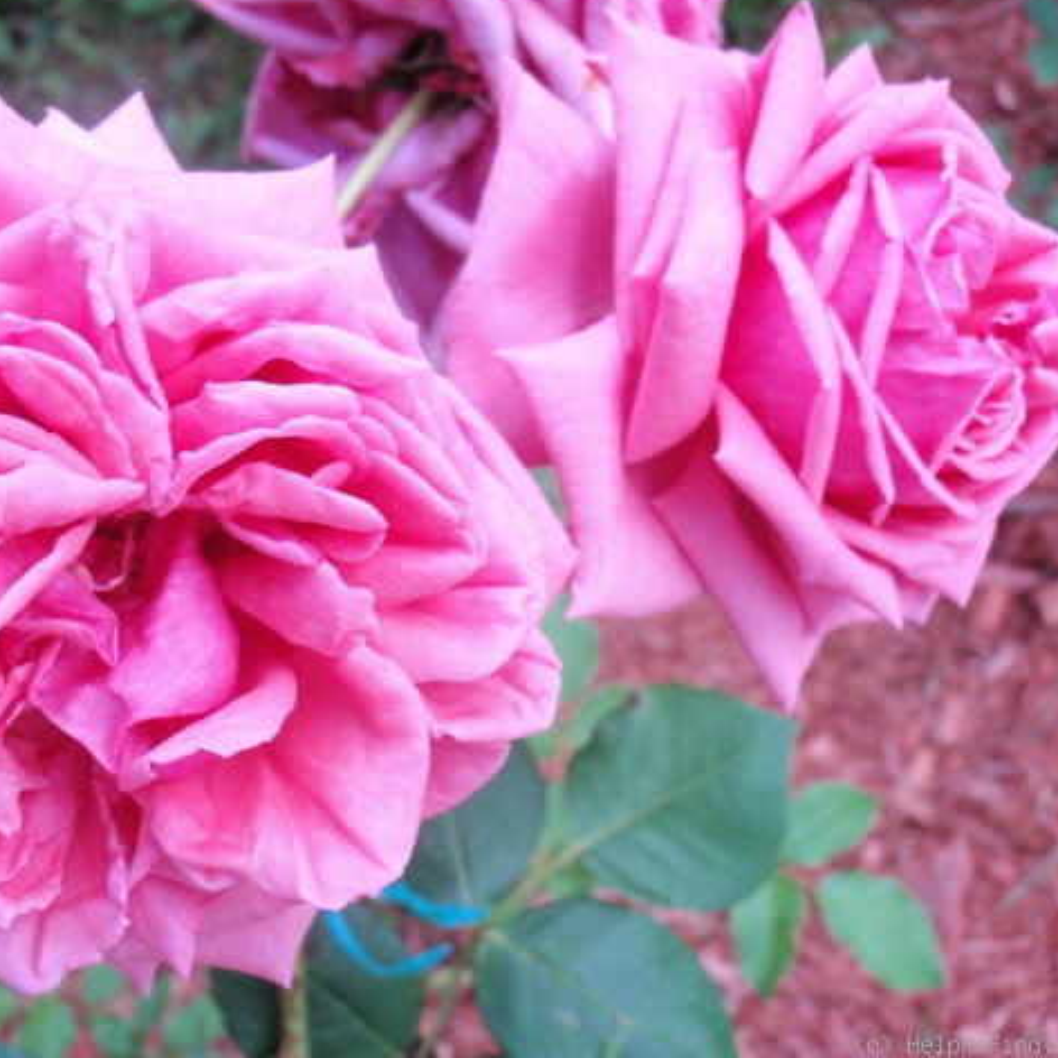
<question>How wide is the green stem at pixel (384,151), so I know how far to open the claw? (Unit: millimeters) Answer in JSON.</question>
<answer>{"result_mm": 3}</answer>
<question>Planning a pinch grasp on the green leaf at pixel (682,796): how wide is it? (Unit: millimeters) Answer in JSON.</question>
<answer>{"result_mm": 33}</answer>
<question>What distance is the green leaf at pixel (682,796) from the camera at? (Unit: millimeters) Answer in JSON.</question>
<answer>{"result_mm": 325}</answer>
